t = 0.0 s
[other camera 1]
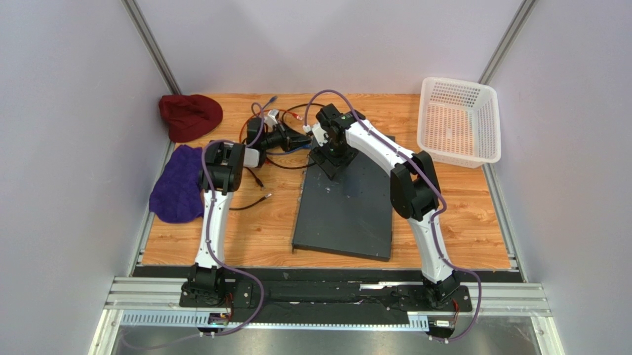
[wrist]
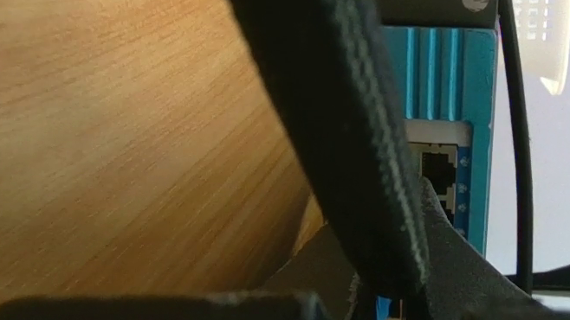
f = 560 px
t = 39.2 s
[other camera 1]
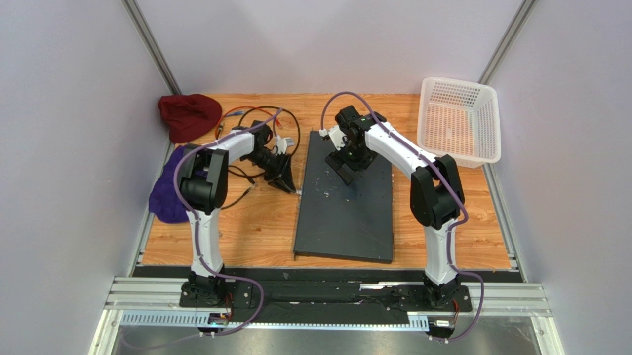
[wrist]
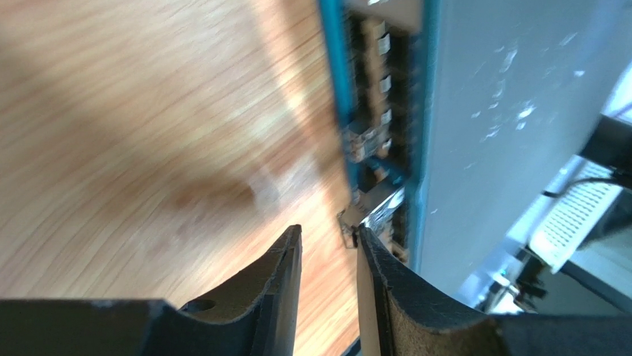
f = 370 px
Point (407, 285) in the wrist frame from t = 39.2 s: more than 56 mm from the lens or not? Yes.
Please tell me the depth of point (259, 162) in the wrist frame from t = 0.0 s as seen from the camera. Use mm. 119 mm.
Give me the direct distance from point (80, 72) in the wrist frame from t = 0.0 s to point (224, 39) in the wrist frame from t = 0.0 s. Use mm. 35 mm.
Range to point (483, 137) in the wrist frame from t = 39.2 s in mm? 154 mm.
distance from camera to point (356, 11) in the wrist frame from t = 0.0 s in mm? 39 mm.
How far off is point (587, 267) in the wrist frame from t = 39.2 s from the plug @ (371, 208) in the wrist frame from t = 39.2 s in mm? 4405 mm.
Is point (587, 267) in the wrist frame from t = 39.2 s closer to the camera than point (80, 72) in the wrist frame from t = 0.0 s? No.
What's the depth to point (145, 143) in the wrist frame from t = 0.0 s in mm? 81 mm.
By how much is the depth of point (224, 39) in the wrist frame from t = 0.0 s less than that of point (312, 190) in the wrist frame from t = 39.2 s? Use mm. 68 mm.
